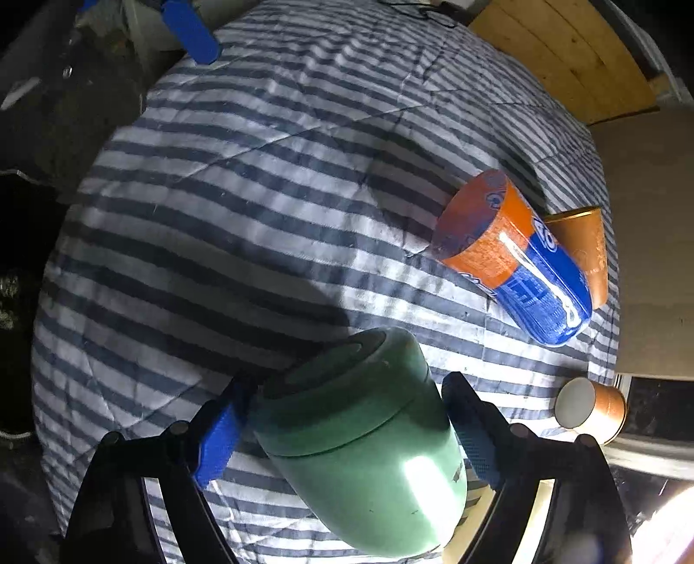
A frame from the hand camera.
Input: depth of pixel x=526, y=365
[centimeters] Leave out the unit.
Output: 17.8
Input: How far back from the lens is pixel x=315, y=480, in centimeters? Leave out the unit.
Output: 7.6
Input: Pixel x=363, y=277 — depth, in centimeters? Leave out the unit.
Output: 14.3
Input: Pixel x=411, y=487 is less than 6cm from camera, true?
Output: no
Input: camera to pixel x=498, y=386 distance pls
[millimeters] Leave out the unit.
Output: 168
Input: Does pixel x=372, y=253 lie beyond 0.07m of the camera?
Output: yes
